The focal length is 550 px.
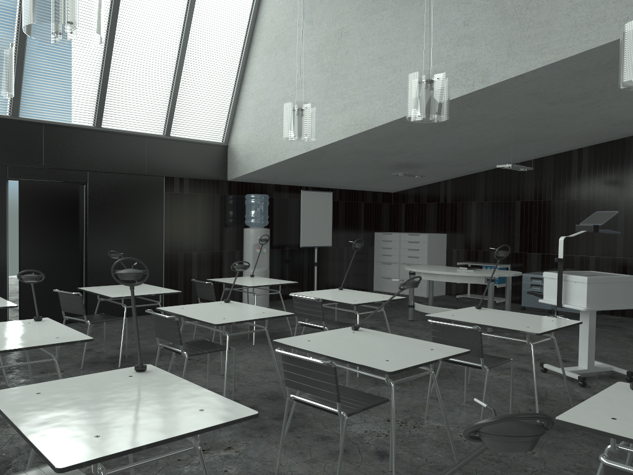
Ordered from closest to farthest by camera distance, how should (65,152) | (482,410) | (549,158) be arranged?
1. (482,410)
2. (65,152)
3. (549,158)

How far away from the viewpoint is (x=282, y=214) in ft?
30.7

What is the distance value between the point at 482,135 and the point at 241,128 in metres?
3.52

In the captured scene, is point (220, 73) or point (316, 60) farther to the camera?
point (220, 73)

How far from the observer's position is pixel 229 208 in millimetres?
8621

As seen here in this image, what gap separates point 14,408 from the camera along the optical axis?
6.63 feet

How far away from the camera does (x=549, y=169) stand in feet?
29.2

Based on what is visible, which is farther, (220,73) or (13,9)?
(220,73)

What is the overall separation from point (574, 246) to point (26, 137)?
26.0ft

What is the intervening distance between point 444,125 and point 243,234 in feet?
11.8

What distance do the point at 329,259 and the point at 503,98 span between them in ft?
16.7

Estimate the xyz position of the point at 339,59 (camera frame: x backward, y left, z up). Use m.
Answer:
(-6.81, -0.29, 2.21)

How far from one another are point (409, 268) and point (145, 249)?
12.1 ft

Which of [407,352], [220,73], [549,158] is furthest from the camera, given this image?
[549,158]

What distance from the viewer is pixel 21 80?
21.2ft

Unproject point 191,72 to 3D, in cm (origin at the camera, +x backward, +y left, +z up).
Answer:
(-782, 178, 235)

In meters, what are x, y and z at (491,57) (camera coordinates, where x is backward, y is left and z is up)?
(-5.28, -1.69, 1.73)

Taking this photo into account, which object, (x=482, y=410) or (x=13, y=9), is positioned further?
(x=13, y=9)

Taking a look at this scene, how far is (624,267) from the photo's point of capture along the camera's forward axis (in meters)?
8.09

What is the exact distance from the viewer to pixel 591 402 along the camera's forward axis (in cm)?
217

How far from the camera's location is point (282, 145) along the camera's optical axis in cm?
759

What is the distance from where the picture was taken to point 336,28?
6.87 m

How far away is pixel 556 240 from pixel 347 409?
23.4 ft
